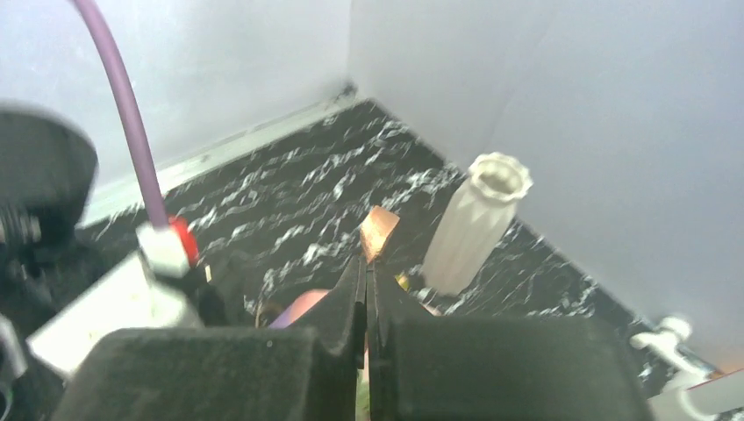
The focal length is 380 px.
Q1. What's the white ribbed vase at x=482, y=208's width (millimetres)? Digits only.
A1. 75

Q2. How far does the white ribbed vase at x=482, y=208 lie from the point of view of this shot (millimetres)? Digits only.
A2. 439

